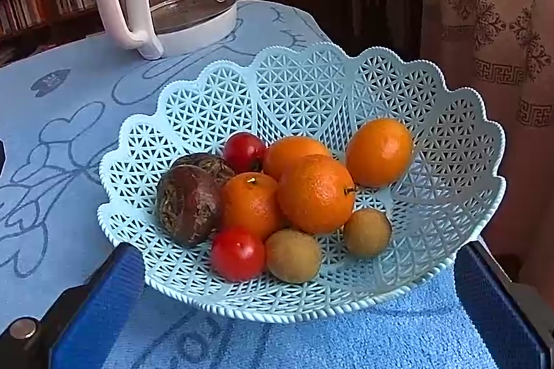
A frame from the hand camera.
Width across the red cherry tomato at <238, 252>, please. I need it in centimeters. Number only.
2.5

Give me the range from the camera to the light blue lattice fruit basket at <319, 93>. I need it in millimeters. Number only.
285

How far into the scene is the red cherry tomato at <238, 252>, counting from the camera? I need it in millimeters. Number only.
169

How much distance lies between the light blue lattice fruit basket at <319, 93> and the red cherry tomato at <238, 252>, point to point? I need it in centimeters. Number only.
15.0

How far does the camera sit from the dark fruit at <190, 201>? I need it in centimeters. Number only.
17.9

